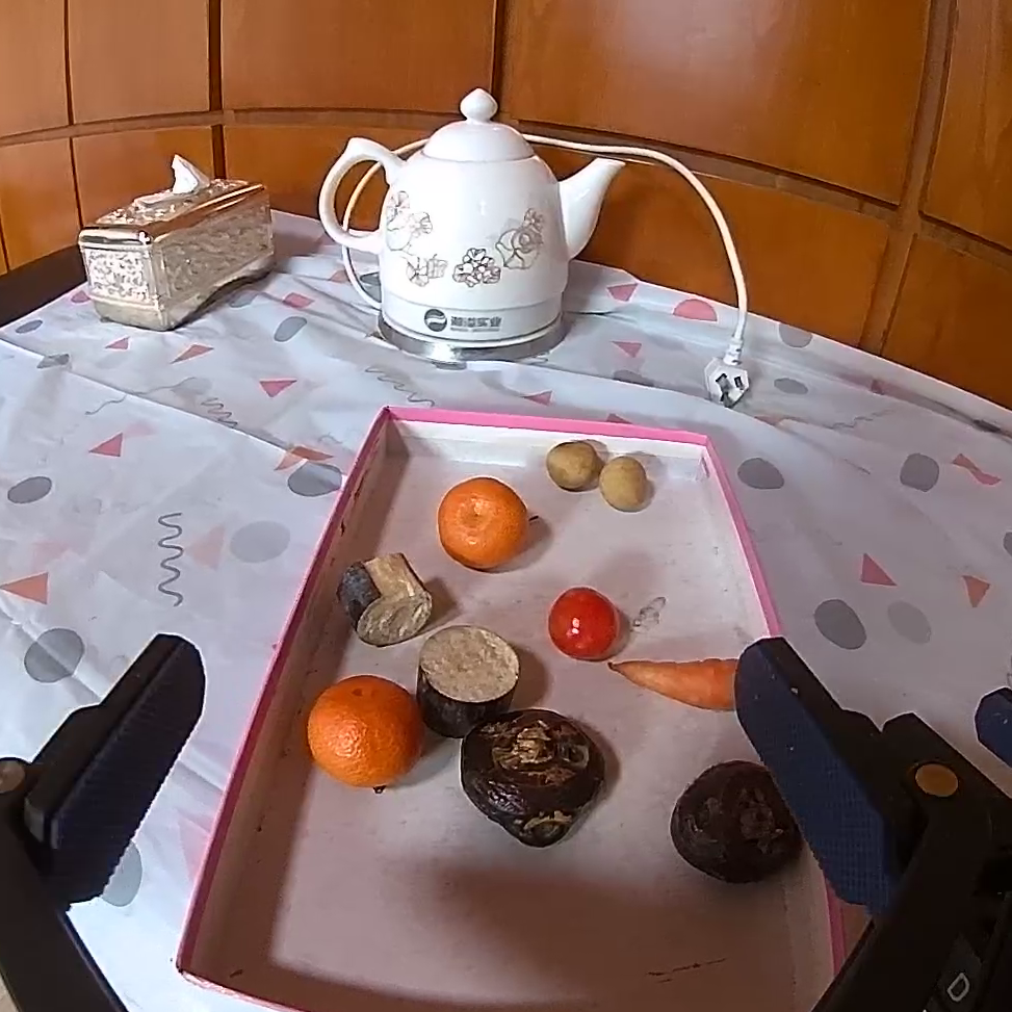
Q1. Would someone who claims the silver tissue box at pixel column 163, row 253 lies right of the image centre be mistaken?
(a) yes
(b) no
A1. a

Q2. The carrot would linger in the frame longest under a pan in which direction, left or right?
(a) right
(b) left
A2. a

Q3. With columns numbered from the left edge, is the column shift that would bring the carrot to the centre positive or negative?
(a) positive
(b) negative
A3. b

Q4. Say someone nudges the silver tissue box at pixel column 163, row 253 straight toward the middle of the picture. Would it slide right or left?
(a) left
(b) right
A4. b

